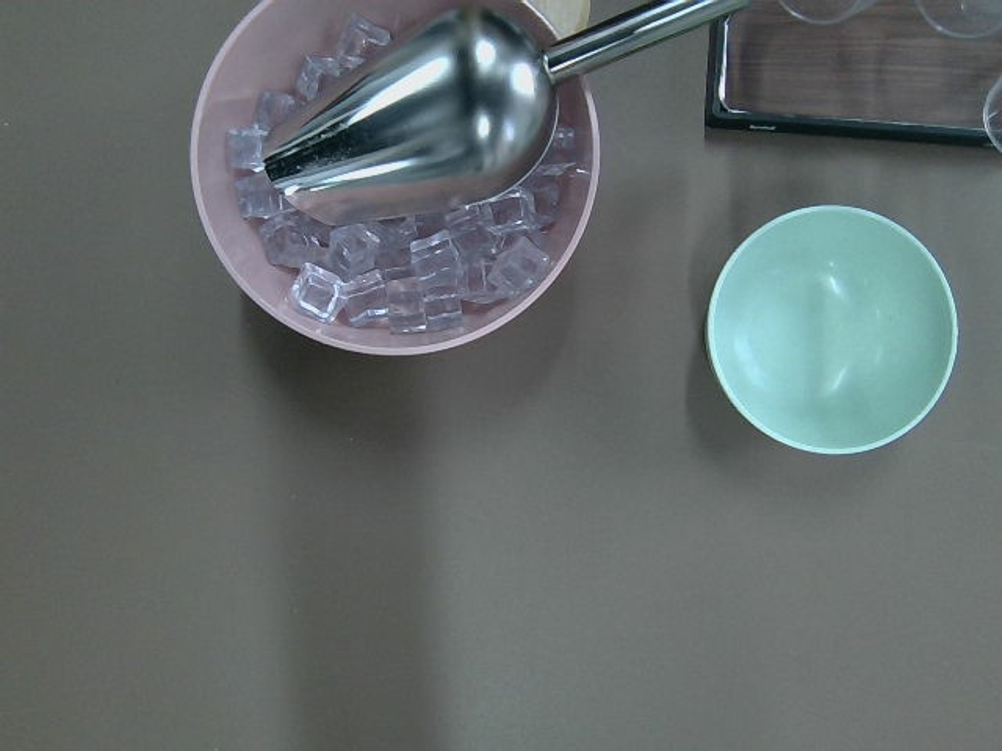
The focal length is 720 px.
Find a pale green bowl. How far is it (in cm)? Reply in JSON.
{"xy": [833, 319], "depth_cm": 43.7}
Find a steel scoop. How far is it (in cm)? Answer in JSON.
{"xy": [436, 129], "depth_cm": 33.9}
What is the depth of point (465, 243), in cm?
38.6
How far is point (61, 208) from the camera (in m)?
0.446
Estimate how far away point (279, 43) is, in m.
0.374
